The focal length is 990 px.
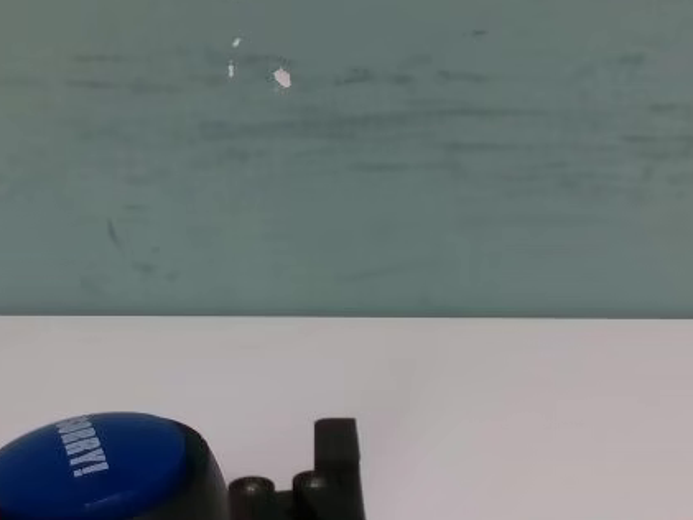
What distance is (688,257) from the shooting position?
471mm

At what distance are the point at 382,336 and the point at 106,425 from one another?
19.0 cm

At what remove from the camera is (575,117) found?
46.0cm

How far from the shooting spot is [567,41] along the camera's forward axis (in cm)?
45.0

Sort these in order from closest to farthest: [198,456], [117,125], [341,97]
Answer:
[198,456] < [341,97] < [117,125]

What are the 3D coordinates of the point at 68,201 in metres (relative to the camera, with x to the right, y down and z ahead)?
(-0.150, -0.032, 0.535)

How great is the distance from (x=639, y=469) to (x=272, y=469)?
0.429ft

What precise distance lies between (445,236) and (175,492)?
235 mm

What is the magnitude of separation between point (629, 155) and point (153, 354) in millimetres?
243

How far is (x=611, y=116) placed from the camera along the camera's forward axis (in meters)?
0.457

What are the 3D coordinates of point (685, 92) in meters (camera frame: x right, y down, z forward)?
(0.148, -0.073, 0.447)

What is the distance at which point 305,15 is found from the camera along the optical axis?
473mm

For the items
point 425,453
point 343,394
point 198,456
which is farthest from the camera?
point 343,394

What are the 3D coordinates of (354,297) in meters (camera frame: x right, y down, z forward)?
(0.004, 0.019, 0.513)

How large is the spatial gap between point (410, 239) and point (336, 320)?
57 millimetres

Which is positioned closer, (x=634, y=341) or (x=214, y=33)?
(x=634, y=341)

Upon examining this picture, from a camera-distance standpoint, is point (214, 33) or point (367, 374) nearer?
point (367, 374)

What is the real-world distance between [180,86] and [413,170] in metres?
0.124

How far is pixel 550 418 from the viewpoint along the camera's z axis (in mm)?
391

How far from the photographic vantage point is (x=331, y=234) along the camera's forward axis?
0.505 m

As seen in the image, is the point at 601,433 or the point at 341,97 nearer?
the point at 601,433

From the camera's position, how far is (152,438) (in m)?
0.317

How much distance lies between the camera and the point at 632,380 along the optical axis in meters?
0.418
